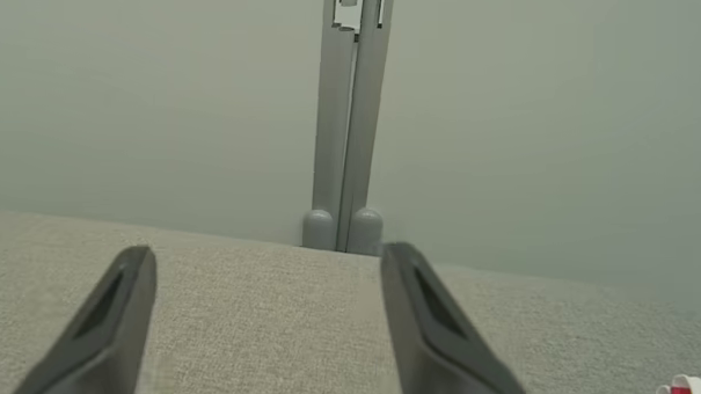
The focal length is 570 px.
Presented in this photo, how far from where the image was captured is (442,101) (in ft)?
2.04

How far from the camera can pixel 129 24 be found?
1.959ft

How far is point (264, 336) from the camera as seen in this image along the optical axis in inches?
11.77

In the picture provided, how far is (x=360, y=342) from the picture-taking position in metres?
0.31

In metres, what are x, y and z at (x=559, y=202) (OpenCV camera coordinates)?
(0.222, 0.007, 0.666)

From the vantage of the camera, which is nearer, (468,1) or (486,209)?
(468,1)

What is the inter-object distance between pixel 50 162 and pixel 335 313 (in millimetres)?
522

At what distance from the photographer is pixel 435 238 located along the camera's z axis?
2.301 feet

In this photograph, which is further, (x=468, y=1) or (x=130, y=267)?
(x=468, y=1)

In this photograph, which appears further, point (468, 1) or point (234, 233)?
point (234, 233)

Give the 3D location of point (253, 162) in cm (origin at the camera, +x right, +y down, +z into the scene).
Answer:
(-11.4, -4.0, 66.6)

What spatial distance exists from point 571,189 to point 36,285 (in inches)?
21.51

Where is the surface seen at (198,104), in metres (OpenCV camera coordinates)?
(-0.173, -0.106, 0.637)

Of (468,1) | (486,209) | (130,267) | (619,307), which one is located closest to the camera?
(130,267)

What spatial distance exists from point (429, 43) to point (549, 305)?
319 mm

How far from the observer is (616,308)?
1.232 ft

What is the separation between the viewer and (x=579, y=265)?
27.65 inches

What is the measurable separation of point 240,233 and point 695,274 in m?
0.52

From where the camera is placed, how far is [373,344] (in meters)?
0.31

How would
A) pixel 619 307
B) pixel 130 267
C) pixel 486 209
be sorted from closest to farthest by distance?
1. pixel 130 267
2. pixel 619 307
3. pixel 486 209

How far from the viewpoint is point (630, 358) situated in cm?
32.8

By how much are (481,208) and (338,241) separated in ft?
0.55

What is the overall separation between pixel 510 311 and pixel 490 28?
1.074ft
